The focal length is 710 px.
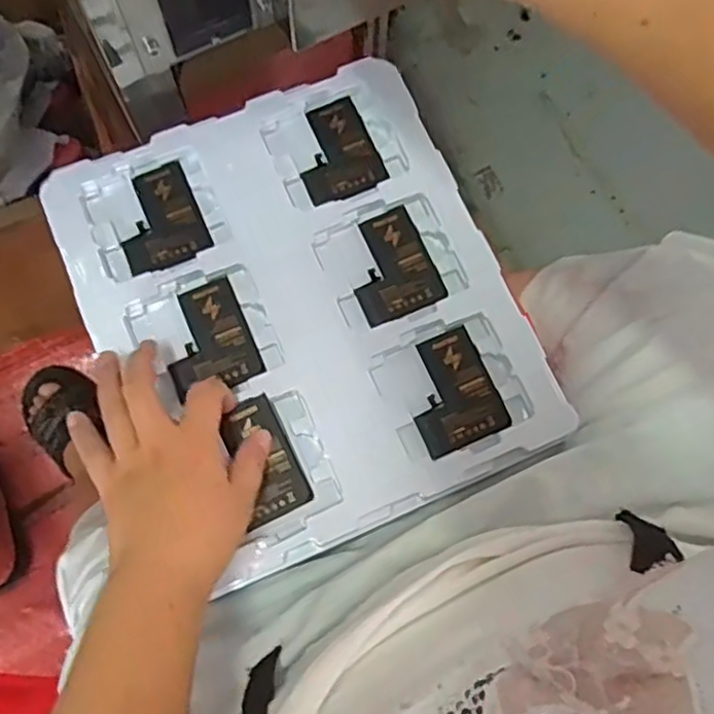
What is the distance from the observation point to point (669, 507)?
17.24 inches

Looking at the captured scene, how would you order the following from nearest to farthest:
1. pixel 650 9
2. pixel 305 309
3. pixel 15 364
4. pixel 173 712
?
pixel 650 9, pixel 173 712, pixel 305 309, pixel 15 364

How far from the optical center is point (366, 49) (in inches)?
43.52

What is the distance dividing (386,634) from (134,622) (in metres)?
0.120

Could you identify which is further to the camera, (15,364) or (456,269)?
(15,364)

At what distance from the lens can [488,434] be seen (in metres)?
0.478

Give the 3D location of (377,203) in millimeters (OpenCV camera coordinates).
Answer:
(15, -112, 518)

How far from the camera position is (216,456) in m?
0.410

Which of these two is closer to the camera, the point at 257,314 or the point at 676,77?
the point at 676,77

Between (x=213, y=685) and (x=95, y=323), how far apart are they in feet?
0.800

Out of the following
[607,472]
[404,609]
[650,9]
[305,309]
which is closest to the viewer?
[650,9]

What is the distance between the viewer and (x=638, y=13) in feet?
0.809

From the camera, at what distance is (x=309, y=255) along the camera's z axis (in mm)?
506

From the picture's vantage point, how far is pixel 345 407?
1.569ft

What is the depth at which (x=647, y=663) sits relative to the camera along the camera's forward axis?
217 mm

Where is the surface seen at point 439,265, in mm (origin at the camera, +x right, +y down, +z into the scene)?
(59, -65, 510)

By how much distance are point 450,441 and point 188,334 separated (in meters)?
0.193

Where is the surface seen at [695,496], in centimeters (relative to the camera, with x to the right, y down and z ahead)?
(20.7, 8.5, 43.4)

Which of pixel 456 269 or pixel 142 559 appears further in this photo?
pixel 456 269

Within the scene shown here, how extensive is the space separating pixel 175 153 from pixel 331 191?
119 mm

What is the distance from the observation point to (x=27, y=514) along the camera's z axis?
3.113 ft

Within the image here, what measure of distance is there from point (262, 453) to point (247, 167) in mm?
211

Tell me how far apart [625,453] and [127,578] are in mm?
305
